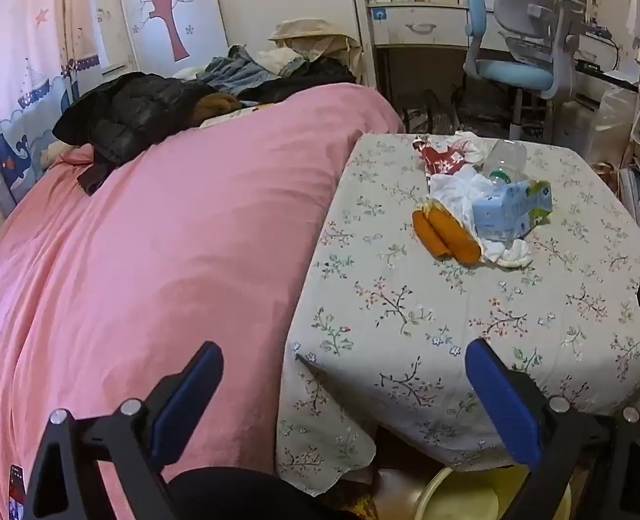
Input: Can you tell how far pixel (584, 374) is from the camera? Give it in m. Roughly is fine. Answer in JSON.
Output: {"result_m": 0.17}
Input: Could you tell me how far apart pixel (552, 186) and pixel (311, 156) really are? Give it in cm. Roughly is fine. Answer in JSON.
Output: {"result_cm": 41}
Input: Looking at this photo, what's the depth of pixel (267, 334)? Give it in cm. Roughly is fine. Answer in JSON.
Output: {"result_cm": 29}
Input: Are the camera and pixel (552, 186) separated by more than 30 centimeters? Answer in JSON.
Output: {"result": true}
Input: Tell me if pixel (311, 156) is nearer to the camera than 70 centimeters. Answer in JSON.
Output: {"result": true}
